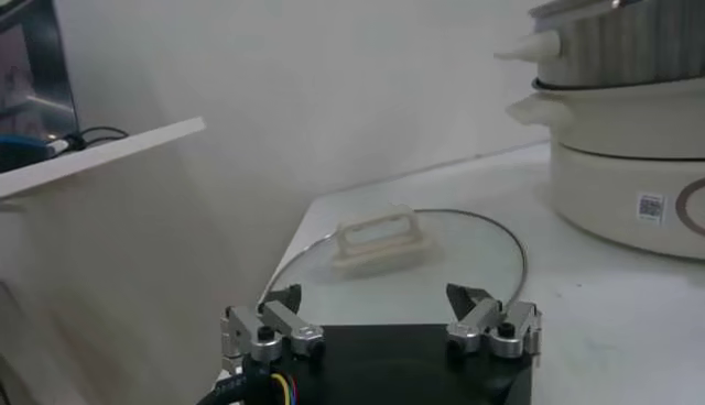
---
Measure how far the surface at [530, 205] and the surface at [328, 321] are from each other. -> Around 0.290 m.
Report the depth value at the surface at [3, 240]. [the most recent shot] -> 0.872 m.
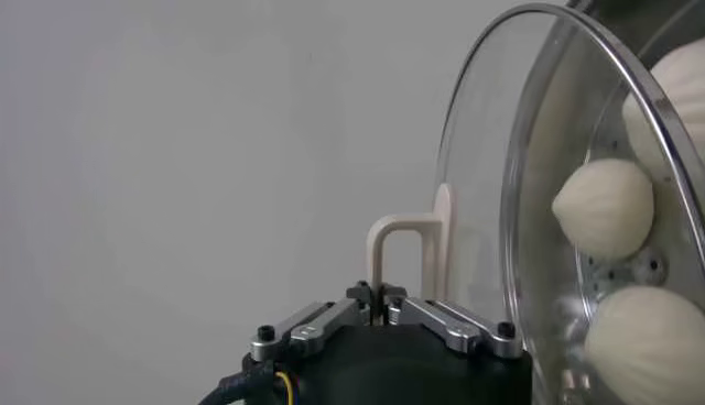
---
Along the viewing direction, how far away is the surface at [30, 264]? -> About 0.570 m.
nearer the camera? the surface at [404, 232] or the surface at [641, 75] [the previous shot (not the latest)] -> The surface at [641, 75] sits closer.
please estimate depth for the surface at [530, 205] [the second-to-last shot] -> 0.455 m.
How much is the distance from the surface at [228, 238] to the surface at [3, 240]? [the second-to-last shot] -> Roughly 0.572 m in a straight line.
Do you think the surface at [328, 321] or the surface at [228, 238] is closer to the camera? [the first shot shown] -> Pretty sure it's the surface at [328, 321].
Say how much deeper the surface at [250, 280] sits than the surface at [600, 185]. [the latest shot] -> About 0.281 m.
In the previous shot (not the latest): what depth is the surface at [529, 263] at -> About 0.350 m from the camera.
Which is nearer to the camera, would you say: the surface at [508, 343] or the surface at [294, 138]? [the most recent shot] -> The surface at [508, 343], it seems.
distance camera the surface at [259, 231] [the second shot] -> The camera is 0.546 m from the surface at [259, 231].
